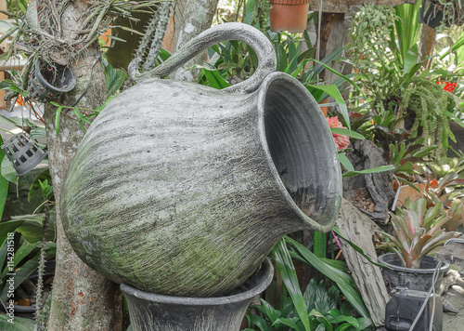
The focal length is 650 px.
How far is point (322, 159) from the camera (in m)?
1.158
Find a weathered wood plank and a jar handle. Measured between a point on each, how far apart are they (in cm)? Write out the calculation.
Weathered wood plank: pixel (359, 263), depth ≈ 179.5 cm
Jar handle: pixel (222, 36), depth ≈ 115.2 cm
Difference across the image ≈ 61.9 cm
Depth difference = 179.5 - 115.2 = 64.3 cm
Straight-line distance = √(difference across the image² + depth difference²) = √(61.9² + 64.3²) = 89.3 cm
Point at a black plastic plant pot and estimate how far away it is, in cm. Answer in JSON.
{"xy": [410, 273], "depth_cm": 188.6}
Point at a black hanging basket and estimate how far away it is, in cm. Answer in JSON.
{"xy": [49, 81], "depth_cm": 135.0}
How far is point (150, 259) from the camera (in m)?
1.049
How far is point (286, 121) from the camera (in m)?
1.182
